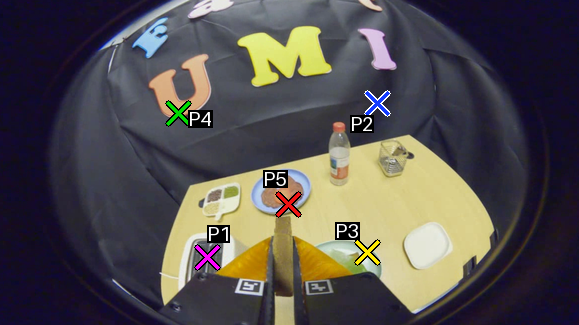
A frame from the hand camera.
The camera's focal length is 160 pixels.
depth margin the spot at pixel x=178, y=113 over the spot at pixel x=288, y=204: 8.9 centimetres
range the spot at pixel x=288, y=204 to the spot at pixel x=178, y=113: 66.3 centimetres
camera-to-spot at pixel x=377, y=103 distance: 70.3 centimetres
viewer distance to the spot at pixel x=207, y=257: 21.3 centimetres
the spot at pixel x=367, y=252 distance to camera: 28.6 centimetres
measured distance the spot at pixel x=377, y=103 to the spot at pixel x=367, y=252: 78.5 centimetres
